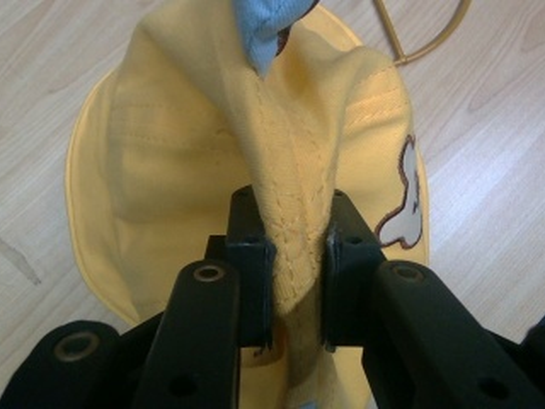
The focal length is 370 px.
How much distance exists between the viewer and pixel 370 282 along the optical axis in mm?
82

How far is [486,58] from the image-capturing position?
0.266m

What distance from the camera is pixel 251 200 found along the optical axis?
104 millimetres

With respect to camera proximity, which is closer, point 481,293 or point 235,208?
point 235,208

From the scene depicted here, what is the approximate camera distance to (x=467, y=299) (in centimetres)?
25.1

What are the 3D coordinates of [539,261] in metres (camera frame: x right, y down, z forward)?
(0.177, 0.038, 0.255)

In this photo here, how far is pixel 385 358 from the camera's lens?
7.3 cm

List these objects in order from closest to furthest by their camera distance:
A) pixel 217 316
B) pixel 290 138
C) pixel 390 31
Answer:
pixel 217 316 → pixel 290 138 → pixel 390 31

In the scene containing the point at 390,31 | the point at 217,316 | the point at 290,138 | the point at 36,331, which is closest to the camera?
the point at 217,316

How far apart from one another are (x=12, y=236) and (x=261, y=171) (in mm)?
239

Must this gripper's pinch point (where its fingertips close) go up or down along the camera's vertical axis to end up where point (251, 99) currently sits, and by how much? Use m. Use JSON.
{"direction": "up", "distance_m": 0.032}

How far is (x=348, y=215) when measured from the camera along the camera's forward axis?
0.096 meters

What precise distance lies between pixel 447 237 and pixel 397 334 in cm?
21.2

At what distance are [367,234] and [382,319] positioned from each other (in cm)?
2.0

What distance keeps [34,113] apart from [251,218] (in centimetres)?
24.0

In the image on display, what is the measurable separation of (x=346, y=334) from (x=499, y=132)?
0.239 m

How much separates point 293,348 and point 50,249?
223 millimetres

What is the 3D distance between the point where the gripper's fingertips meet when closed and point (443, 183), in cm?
18.4

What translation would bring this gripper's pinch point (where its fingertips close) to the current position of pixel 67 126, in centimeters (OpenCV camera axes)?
(-15.0, -6.2, 13.9)

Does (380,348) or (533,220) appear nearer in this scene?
(380,348)

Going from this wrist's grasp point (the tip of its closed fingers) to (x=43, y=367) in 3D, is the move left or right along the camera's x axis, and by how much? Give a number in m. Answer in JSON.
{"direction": "left", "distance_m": 0.038}

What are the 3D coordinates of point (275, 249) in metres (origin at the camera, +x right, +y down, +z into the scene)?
(0.000, 0.010, 0.085)

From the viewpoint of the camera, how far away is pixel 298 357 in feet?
0.285

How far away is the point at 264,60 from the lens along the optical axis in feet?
0.303

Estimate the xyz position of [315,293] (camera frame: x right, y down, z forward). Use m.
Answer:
(0.010, 0.021, 0.087)

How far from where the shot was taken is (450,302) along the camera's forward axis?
0.219 feet

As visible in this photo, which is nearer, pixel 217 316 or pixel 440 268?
pixel 217 316
